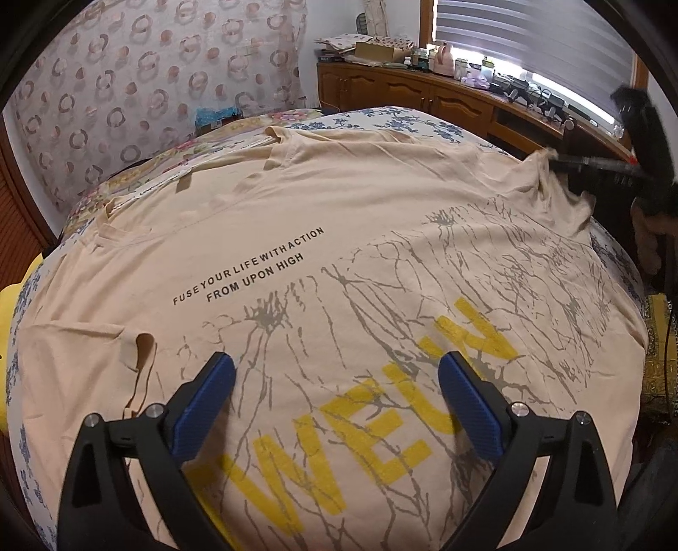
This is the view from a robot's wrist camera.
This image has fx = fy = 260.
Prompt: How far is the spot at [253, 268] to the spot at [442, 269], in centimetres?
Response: about 11.6 cm

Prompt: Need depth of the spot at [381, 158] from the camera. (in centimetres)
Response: about 23.2 cm

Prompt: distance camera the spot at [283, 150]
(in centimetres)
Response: about 24.2 cm

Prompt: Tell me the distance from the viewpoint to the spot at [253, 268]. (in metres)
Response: about 0.152 m

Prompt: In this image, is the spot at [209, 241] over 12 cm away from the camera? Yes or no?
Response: yes

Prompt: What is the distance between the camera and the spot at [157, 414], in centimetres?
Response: about 6.1 cm

